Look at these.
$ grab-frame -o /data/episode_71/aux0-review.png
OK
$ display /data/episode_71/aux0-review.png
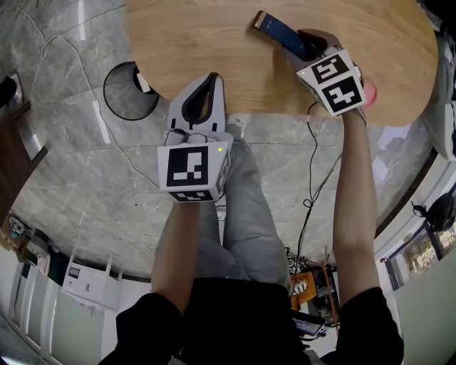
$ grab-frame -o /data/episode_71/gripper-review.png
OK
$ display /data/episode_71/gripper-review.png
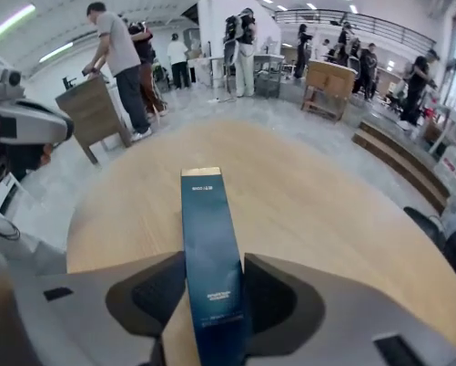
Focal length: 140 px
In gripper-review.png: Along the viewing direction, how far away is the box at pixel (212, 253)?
Around 3.7 inches
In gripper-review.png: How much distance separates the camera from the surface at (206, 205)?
Around 4.3 inches
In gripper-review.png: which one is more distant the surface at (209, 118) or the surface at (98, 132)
The surface at (209, 118)
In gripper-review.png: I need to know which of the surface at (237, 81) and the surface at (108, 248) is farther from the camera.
The surface at (237, 81)
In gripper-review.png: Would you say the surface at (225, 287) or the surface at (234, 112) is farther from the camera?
The surface at (234, 112)
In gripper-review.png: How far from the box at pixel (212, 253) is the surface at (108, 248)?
Around 6.3 inches
